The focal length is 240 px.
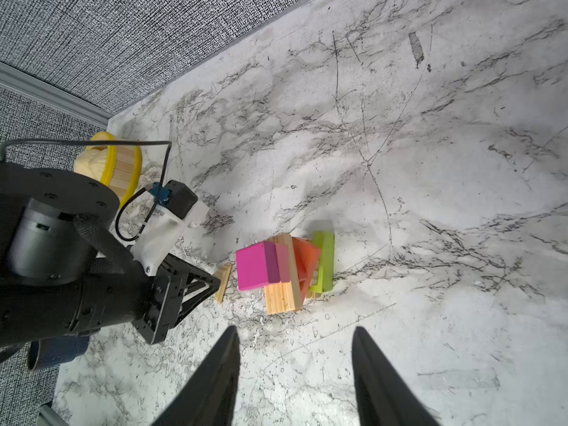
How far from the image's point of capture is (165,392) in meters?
0.39

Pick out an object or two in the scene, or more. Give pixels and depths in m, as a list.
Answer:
- magenta cube (255, 271): 0.184 m
- orange block (306, 258): 0.225 m

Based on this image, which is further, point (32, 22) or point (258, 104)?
point (32, 22)

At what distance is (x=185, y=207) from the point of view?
26.9cm

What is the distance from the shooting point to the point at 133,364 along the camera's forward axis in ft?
1.48

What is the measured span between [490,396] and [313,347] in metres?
0.15

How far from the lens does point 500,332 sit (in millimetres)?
185

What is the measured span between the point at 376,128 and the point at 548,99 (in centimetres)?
14.3

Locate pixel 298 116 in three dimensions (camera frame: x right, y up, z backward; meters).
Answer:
(0.021, 0.129, -0.334)

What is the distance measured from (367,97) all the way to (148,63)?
549 millimetres

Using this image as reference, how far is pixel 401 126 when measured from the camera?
25.2 cm

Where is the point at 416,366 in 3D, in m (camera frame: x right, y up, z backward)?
(0.120, -0.129, -0.213)

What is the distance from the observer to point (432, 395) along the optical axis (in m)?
0.20

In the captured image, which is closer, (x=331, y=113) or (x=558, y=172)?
(x=558, y=172)

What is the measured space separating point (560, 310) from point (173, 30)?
2.210 feet

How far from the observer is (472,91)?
8.63 inches

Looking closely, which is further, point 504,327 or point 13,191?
point 504,327

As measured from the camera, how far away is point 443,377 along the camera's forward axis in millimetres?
201
